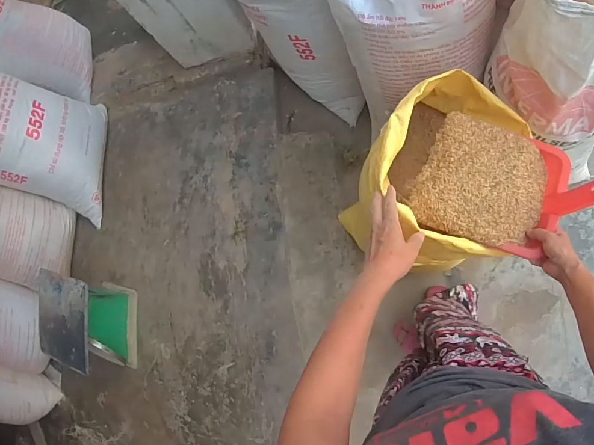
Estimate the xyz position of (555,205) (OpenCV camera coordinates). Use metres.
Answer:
(0.444, -0.026, 0.527)

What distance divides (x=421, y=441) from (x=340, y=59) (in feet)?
3.544

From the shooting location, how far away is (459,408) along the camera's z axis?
28.5 centimetres

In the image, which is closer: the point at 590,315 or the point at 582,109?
the point at 590,315

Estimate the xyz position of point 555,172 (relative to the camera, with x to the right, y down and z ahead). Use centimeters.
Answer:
(48.1, -9.5, 56.9)

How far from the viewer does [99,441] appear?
146.7 cm

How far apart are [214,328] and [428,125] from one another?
105.4cm

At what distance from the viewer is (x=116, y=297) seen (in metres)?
1.392

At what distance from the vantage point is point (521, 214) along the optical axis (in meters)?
0.559

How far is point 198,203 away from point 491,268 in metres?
1.153

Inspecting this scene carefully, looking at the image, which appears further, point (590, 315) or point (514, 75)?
point (514, 75)

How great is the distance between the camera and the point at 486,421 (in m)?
0.228

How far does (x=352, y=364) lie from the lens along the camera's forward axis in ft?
1.289

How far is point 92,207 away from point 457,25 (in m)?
1.579

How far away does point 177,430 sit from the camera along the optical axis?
1346 millimetres

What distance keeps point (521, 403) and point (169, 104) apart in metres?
1.700

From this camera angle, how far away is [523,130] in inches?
26.26

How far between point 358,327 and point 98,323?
4.076 feet

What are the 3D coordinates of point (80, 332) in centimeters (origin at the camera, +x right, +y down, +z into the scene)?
(-77.5, 36.9, 108.1)

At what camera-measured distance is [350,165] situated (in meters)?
1.401
